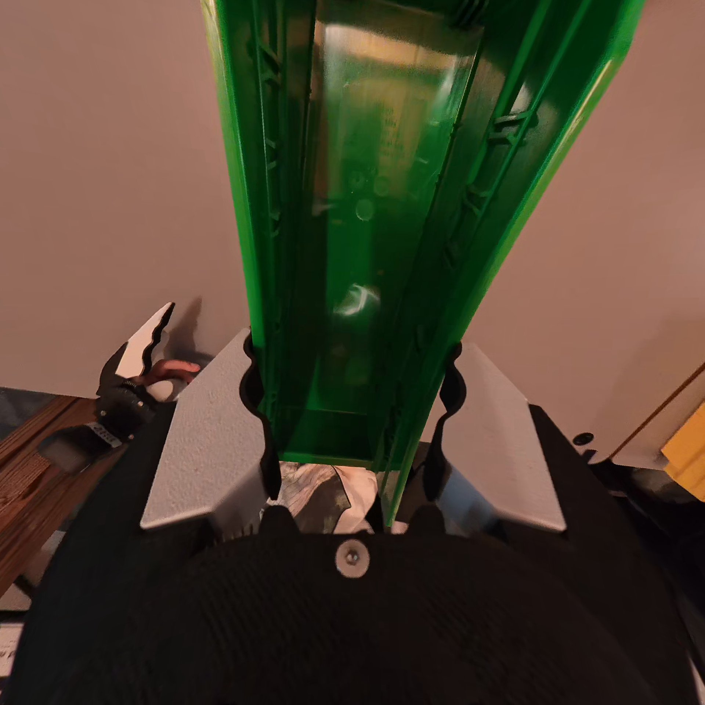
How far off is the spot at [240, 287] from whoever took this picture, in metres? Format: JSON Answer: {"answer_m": 0.396}
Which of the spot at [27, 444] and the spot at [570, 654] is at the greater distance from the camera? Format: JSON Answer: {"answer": "spot at [27, 444]"}
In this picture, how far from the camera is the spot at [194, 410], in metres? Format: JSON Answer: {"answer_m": 0.084}
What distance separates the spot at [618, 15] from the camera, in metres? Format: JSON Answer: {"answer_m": 0.071}
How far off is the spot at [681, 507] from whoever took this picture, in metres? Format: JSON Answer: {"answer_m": 0.789}
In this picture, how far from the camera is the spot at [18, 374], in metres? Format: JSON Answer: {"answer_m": 0.479}
